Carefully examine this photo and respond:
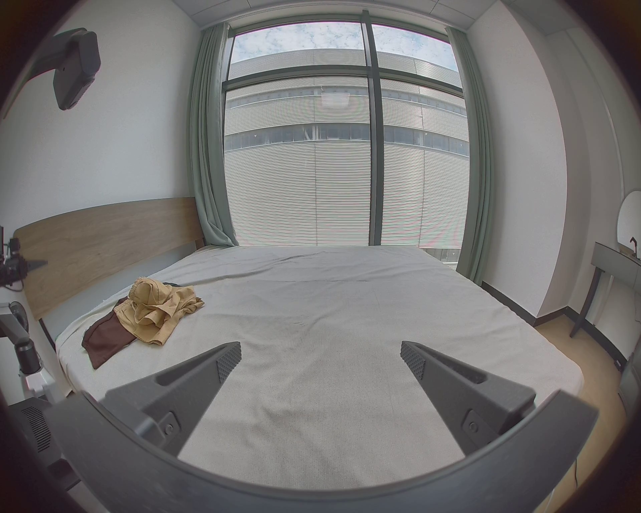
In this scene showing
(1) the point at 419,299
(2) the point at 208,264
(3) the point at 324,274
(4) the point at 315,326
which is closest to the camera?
(4) the point at 315,326

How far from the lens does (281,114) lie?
126.2 cm

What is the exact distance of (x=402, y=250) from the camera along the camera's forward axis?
4.294 ft

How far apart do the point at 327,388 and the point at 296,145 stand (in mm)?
1641

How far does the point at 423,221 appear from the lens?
55.91 inches

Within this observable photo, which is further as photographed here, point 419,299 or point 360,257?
point 360,257

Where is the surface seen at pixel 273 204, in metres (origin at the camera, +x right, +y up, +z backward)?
(-0.425, 0.463, -1.483)

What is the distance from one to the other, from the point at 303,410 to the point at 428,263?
1068 mm

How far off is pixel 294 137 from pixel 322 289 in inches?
52.94

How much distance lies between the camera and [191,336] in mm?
430

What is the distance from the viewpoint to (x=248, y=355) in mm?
393

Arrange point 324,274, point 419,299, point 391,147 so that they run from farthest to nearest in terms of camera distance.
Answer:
point 391,147
point 324,274
point 419,299

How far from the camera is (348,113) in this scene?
127.0cm

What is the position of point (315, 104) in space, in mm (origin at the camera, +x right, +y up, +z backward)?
(-42, 1363, -1243)

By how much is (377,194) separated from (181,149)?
178.3 centimetres

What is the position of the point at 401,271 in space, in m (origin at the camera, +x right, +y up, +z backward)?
(0.445, -0.079, -0.900)

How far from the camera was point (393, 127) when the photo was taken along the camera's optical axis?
3.961 ft

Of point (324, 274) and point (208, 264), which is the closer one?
point (324, 274)

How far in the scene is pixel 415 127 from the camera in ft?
3.90

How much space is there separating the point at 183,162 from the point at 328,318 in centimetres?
173.9

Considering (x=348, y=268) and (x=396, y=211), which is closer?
(x=348, y=268)

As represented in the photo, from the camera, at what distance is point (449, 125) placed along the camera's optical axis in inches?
44.92

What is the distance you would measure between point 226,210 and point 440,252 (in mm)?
2044
